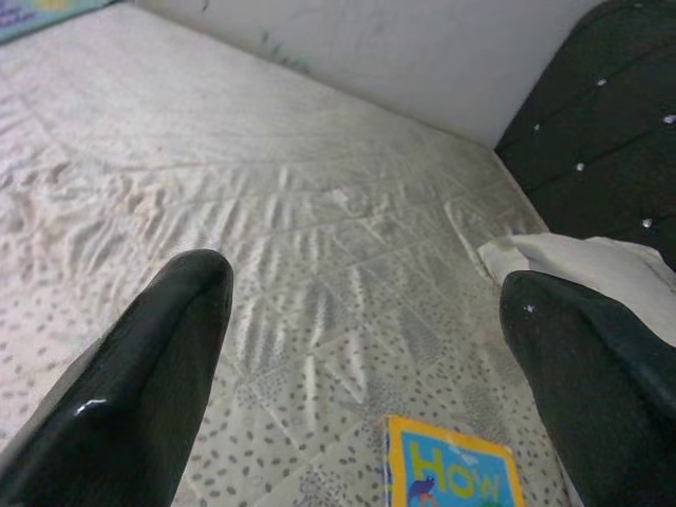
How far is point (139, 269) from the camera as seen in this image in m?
0.513

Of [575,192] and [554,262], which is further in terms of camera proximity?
[575,192]

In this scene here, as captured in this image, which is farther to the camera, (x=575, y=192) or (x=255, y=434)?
(x=575, y=192)

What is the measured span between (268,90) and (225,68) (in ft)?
0.421

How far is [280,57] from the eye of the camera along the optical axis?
1329 millimetres

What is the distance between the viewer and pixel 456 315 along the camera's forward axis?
27.35 inches

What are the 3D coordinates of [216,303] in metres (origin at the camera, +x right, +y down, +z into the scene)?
(-0.026, 0.011, 0.088)

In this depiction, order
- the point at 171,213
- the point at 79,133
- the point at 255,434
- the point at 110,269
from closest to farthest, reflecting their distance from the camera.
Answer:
the point at 255,434, the point at 110,269, the point at 171,213, the point at 79,133

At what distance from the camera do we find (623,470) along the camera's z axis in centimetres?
6.4

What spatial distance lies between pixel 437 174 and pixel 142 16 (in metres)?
0.918

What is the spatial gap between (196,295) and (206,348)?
0.012 meters

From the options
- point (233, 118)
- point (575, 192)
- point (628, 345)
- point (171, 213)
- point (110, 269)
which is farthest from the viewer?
point (575, 192)

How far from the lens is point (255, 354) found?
0.484 m

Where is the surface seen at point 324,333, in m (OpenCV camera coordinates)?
(-0.023, 0.104, 0.549)

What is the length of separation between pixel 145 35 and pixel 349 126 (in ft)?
1.836

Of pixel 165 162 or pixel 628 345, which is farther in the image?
pixel 165 162

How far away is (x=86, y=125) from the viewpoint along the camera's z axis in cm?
69.9

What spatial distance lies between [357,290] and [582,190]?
73.4 centimetres

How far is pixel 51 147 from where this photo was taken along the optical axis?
625 millimetres

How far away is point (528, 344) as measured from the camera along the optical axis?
0.090m

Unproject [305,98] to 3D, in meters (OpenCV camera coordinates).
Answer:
(-0.101, -0.419, 1.181)

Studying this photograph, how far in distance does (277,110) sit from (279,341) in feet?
2.305

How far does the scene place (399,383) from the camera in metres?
0.534
